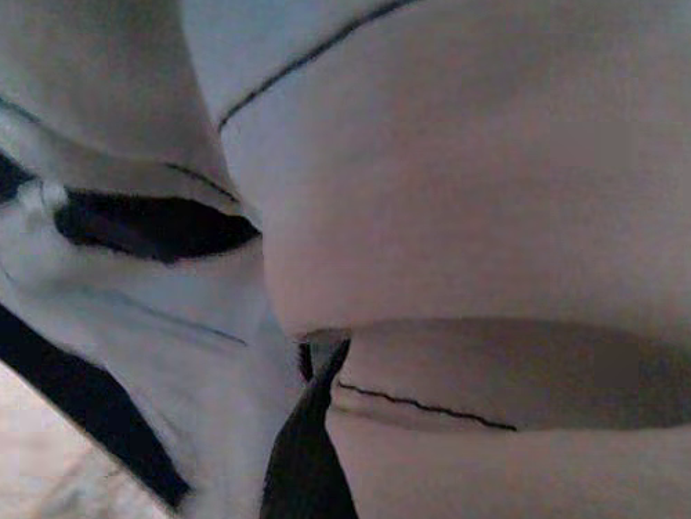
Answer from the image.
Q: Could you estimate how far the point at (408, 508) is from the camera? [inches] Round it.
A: 2 in
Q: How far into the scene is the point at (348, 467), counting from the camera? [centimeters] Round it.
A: 6 cm
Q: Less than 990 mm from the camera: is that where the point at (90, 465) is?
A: Yes
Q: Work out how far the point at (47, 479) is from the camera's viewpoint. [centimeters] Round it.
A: 67 cm
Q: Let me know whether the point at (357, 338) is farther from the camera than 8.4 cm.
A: No
